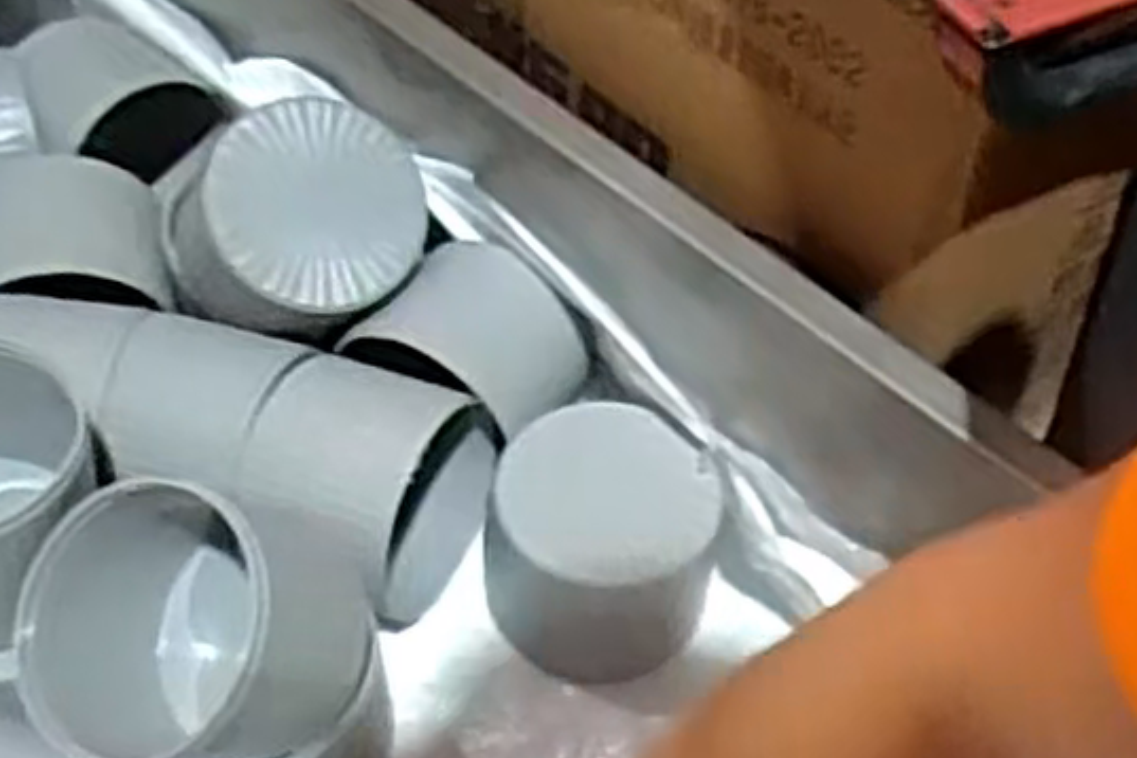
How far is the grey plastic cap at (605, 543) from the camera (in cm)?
70.2
